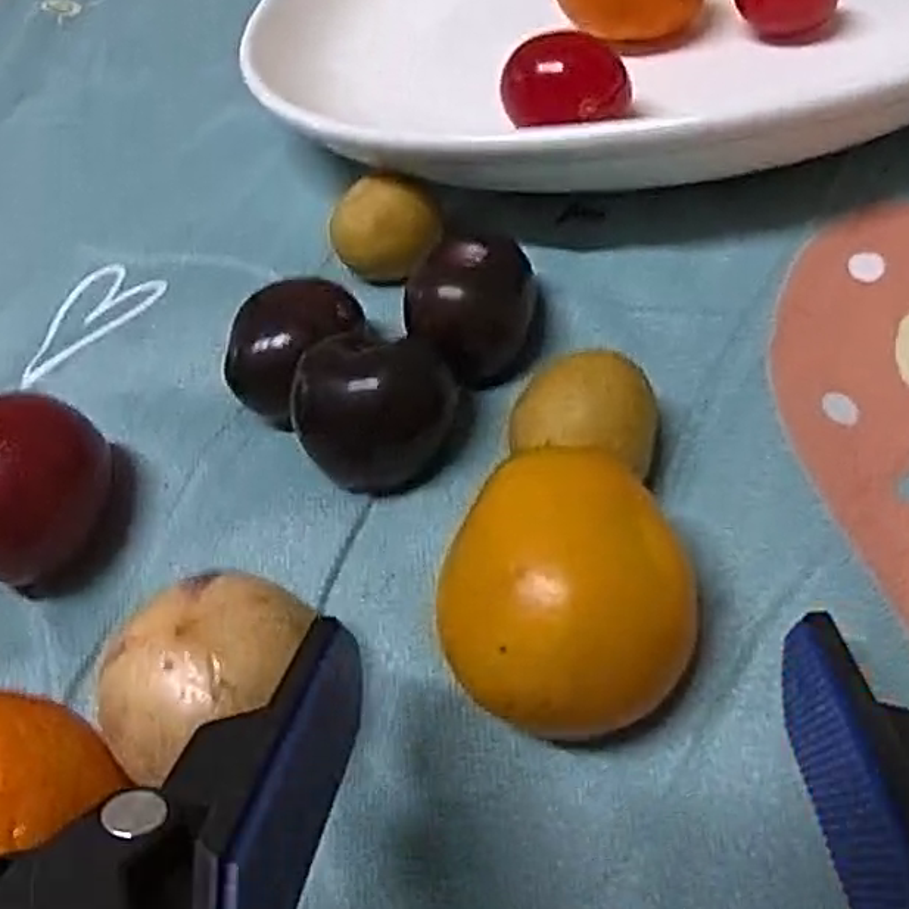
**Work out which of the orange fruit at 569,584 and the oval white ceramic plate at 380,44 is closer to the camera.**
The orange fruit.

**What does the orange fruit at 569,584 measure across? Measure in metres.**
About 0.036 m.

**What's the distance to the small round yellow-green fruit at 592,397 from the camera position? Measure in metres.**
About 0.150 m.

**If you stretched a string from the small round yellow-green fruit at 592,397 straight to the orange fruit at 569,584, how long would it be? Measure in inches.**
About 1.6 in.

